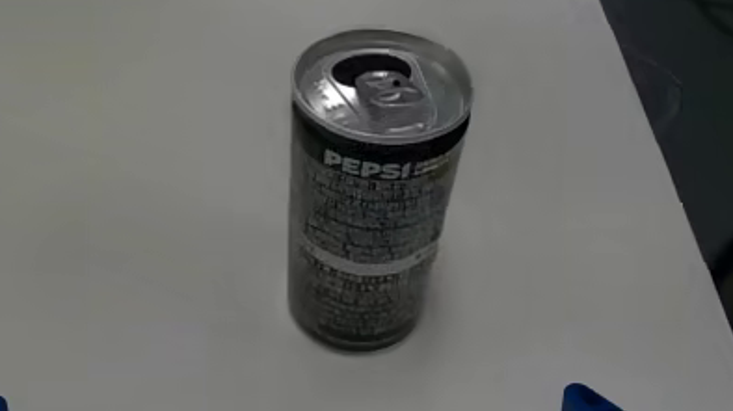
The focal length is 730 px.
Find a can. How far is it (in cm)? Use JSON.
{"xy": [376, 194], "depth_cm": 20.7}
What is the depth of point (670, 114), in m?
1.676
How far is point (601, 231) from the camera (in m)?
0.310
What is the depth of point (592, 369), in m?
0.263
